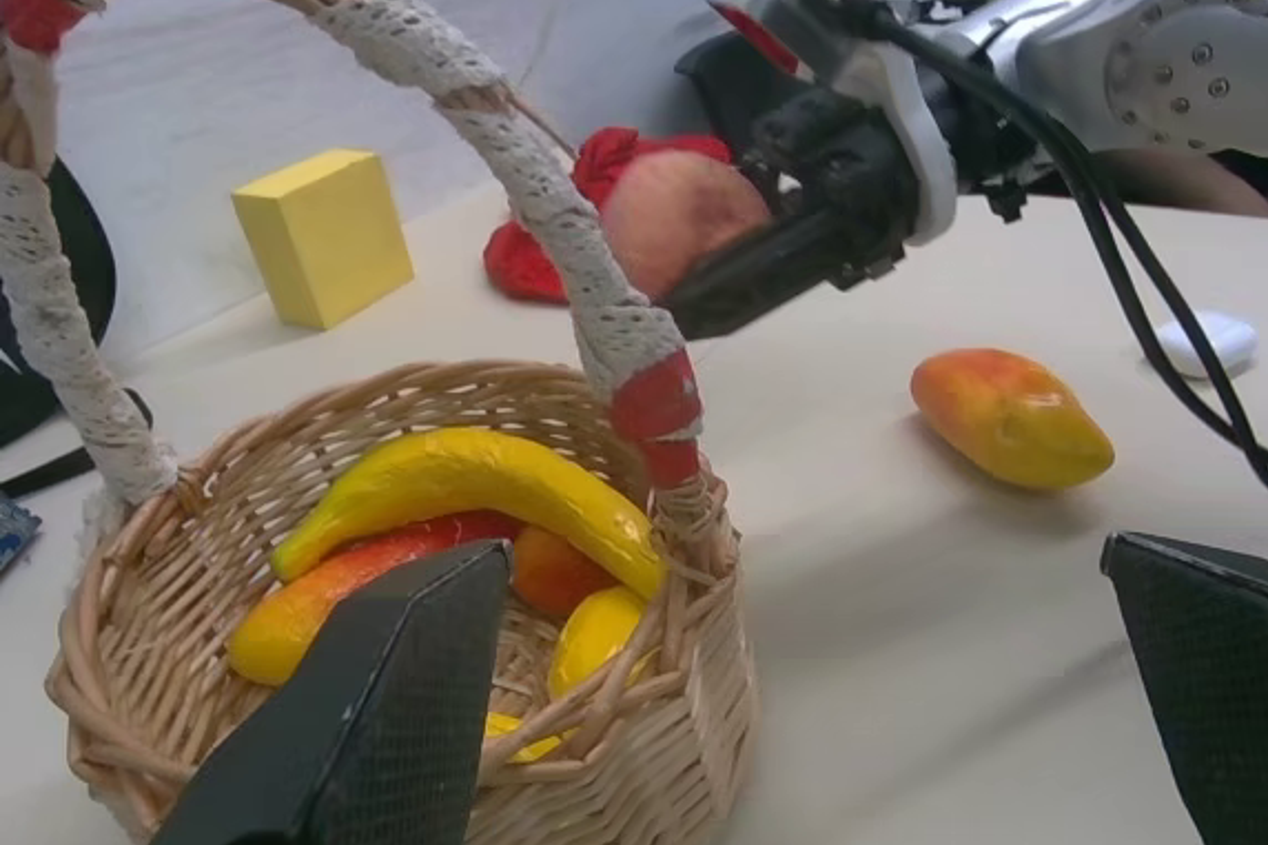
How wide is the mango near (x=987, y=400) where the fingers would close on it, in millimeters?
56 millimeters or so.

Of the mango near (x=987, y=400) and the basket, which one is farther from the camera?
The mango.

